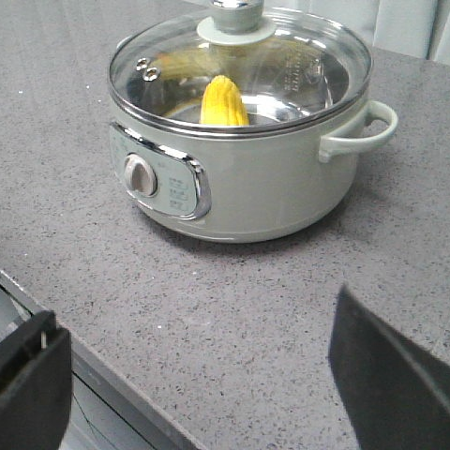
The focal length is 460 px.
measured fingertip distance to the round knob at <140, 175> (cm) = 29.5
the yellow corn at <223, 108> observed depth (cm) = 45.9
offset from gripper axis to the yellow corn at <223, 108> (cm; use signs: + is right and up) = [+2.9, +0.8]
range to the pot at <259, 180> from gripper tips (cm) = 26.5
